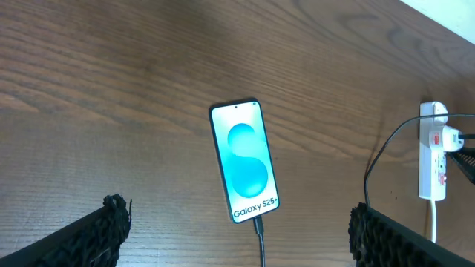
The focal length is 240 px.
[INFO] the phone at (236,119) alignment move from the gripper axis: left: 0.004 metres, then down: 0.052 metres
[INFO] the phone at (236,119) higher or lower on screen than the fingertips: higher
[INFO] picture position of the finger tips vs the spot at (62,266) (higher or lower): higher
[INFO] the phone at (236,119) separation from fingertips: 0.233 metres
